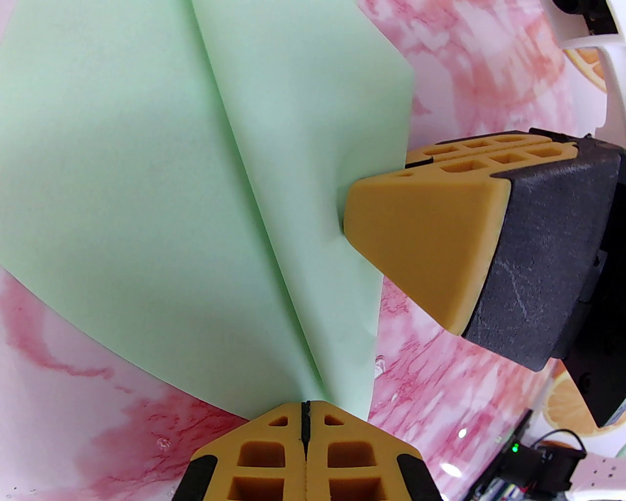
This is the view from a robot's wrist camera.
Which of pixel (489, 66) and pixel (413, 216) is at the front, depth-wise?
A) pixel (489, 66)
B) pixel (413, 216)
B)
Quick sanity check: the paper plane at (146, 170) more than 10 centimeters out from the camera?
A) No
B) Yes
A)
Give me the range from the camera to pixel (279, 75).
A) 7.2 centimeters
B) 1.8 centimeters
C) 3.6 centimeters
D) 14.5 centimeters
A)
Distance between pixel (355, 265) and the paper plane at (146, 170) please
A) 0.6 centimeters
B) 6.1 centimeters
C) 1.3 centimeters
D) 2.8 centimeters
B)
What's the z-distance of pixel (149, 361) from the camera?
A) 6.6 centimeters
B) 3.5 centimeters
A)
Say which is more distant from the camera: pixel (236, 219) or pixel (482, 409).
A) pixel (482, 409)
B) pixel (236, 219)
A)
Pixel (355, 265) closer than 20 centimeters to the lens?
A) Yes
B) No
A)
How far do you reckon pixel (236, 219) is from pixel (482, 409)?
A) 23.7 centimeters
B) 63.0 centimeters
C) 14.6 centimeters
D) 38.7 centimeters
A)
